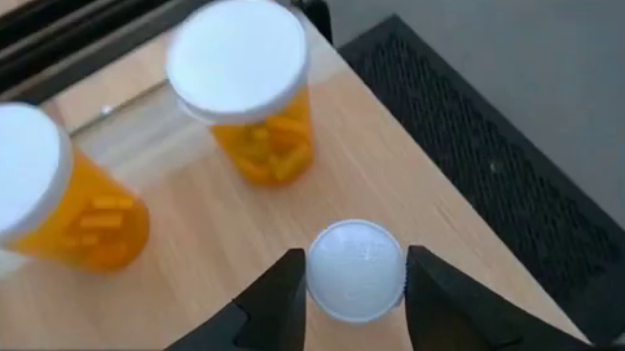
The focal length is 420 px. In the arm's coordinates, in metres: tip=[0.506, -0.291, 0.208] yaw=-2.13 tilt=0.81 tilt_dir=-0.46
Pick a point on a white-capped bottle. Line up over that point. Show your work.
White-capped bottle: pixel (353, 268)
Where the gripper would land: (353, 266)
Error right in the image: about 0.000 m
Error up in the image: about -0.001 m
Image right, in the arm's axes = (cos(yaw), sin(yaw)) = (cos(-2.13), sin(-2.13)) = (-0.531, -0.848)
Image up, in the arm's axes = (-sin(yaw), cos(yaw)) = (0.848, -0.531)
Move = error right * image right + error up * image up = 0.000 * (-0.531, -0.848) + (-0.001) * (0.848, -0.531) = (-0.001, 0.001) m
Goal = tip + move = (0.506, -0.291) + (-0.001, 0.001) = (0.505, -0.290) m
Distance to move = sqrt((-0.001)^2 + 0.001^2) = 0.001 m
Lined up to begin with (within 0.02 m)? 0.001 < 0.02, so yes
